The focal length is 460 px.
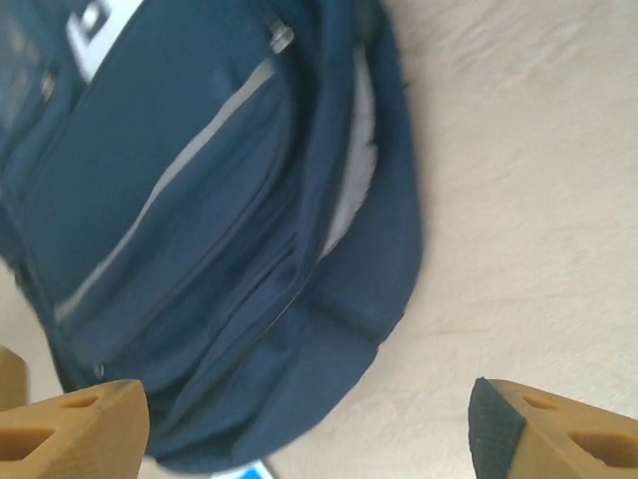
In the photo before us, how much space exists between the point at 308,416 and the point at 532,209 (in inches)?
5.98

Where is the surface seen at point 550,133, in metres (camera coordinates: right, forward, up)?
(0.111, 0.222, 0.051)

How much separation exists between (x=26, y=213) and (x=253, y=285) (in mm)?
231

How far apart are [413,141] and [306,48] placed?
8.0cm

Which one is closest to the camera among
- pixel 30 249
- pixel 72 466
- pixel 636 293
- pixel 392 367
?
pixel 72 466

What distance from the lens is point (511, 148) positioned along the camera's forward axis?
0.230m

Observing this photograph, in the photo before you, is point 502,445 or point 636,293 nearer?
point 502,445

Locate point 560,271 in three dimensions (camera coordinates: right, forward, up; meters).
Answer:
(0.114, 0.218, -0.015)

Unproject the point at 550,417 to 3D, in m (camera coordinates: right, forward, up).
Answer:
(0.038, 0.075, -0.029)

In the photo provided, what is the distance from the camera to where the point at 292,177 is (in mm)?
215

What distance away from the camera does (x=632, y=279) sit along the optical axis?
204 millimetres

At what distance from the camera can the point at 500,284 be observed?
0.231m

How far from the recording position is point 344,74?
20.1 cm

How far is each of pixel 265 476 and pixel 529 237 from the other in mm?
216

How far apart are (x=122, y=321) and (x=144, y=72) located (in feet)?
0.489

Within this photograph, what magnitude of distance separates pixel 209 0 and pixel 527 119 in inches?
6.91

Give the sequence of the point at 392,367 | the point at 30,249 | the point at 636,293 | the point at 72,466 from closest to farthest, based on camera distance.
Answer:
the point at 72,466, the point at 636,293, the point at 392,367, the point at 30,249

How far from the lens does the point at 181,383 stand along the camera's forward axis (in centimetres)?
26.5

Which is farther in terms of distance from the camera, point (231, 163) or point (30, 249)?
point (30, 249)

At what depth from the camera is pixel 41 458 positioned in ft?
0.203

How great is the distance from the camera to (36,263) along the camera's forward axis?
1.068ft

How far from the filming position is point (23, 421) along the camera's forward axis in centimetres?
7.2

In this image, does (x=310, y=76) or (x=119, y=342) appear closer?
(x=310, y=76)
